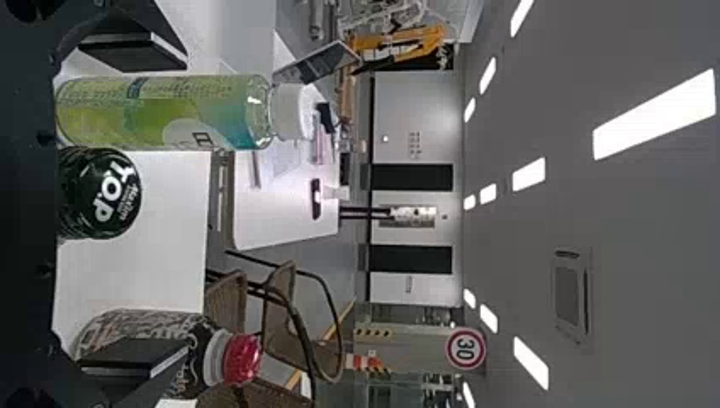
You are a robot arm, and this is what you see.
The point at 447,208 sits 9.68 meters from the camera.
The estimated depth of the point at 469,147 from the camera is 9.14 meters.
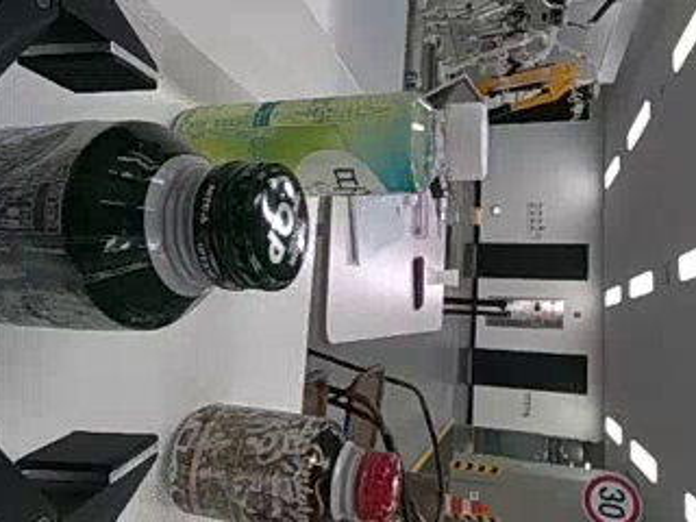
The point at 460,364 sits 9.16 meters from the camera.
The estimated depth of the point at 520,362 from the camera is 9.06 meters.
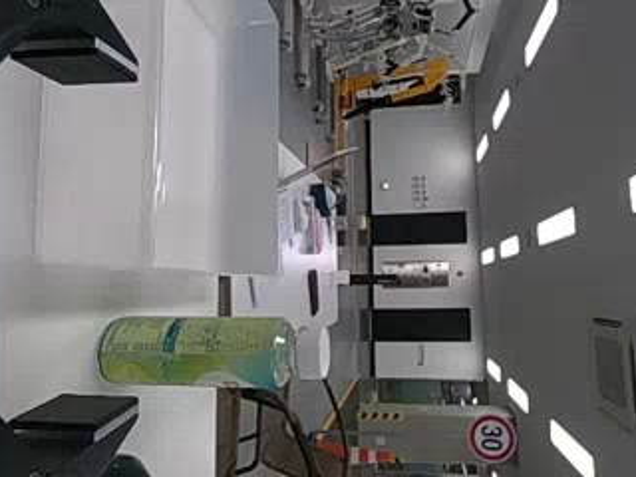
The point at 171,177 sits 0.47 meters from the camera.
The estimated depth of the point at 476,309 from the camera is 9.25 meters.
